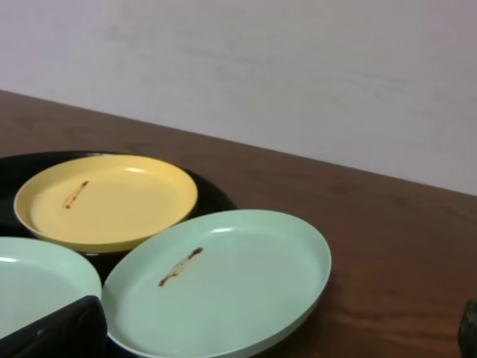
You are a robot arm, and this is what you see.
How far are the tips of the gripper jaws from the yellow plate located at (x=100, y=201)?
0.372 meters
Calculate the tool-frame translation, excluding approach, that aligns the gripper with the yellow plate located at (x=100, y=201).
left: 0.204 meters; down: 0.101 meters
